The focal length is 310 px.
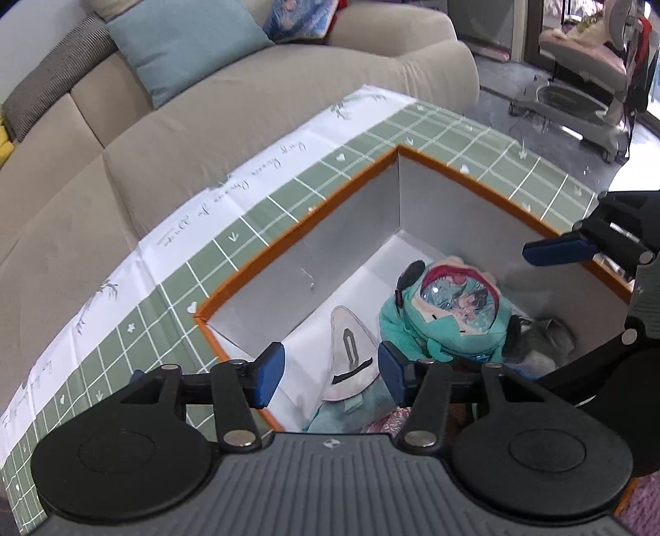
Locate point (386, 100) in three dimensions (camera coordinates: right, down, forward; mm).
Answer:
(98, -312, 480)

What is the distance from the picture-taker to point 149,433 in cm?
5.4

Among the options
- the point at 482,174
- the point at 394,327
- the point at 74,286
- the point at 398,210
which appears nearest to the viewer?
the point at 394,327

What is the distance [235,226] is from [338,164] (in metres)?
0.162

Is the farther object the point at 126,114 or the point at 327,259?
the point at 126,114

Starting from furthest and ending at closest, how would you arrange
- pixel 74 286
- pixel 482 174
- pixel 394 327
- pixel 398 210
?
pixel 74 286, pixel 482 174, pixel 398 210, pixel 394 327

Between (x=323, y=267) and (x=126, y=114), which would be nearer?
(x=323, y=267)

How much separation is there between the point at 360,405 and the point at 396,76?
0.691 metres

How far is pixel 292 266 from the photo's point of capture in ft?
0.748

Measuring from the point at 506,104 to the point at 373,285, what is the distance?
1315 mm

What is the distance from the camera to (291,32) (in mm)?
735

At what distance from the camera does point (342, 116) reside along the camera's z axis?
0.472m

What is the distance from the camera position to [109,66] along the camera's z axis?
618 millimetres

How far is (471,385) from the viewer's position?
0.087 m

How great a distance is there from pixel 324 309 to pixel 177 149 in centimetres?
46.8

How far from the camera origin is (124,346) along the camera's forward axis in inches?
12.53

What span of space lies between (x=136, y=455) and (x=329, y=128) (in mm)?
496

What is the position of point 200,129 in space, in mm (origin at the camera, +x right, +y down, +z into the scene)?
(-266, -298, 538)

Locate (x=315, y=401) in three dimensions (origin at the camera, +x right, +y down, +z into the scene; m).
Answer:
(-0.013, 0.108, 0.249)

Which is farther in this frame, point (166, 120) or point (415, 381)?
point (166, 120)

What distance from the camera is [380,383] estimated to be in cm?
18.1

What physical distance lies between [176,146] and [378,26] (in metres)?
0.630

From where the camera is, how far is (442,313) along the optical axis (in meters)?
0.241
